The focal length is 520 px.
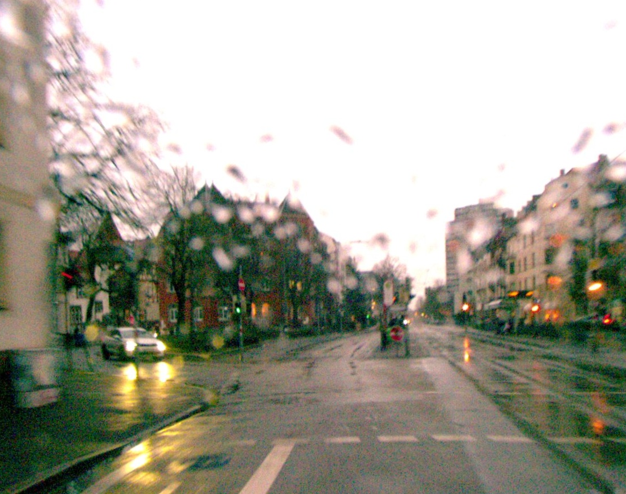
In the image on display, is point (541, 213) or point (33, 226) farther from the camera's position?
point (541, 213)

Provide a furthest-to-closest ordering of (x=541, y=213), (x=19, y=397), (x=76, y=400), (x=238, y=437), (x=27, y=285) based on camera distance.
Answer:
(x=541, y=213) → (x=76, y=400) → (x=27, y=285) → (x=19, y=397) → (x=238, y=437)

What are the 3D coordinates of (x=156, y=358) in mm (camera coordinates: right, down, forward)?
(-7472, 5469, 24776)

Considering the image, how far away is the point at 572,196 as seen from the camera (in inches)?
2724

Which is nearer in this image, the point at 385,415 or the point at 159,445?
the point at 159,445

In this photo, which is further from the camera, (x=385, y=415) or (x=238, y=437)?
(x=385, y=415)

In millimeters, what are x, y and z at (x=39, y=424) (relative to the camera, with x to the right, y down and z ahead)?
(-4739, 3094, 8781)

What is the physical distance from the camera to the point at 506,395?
9915 mm

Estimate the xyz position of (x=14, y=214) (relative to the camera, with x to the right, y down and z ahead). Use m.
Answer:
(-5.63, -0.54, 10.27)

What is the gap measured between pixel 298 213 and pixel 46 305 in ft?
217

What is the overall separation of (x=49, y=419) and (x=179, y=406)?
265cm

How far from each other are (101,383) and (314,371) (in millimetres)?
6684

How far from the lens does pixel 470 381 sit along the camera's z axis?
488 inches

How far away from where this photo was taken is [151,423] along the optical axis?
9.17m

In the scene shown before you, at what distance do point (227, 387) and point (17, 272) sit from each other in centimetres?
636

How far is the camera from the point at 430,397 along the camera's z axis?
32.2ft

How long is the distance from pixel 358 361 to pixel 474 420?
11998 mm

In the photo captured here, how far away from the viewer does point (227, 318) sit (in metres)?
69.0

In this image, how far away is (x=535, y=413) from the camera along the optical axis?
803cm

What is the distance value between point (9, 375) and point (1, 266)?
6.59ft

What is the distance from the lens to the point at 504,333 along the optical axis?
118ft

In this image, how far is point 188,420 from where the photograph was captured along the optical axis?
9568mm

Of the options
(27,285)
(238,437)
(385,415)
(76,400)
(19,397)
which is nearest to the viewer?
(238,437)
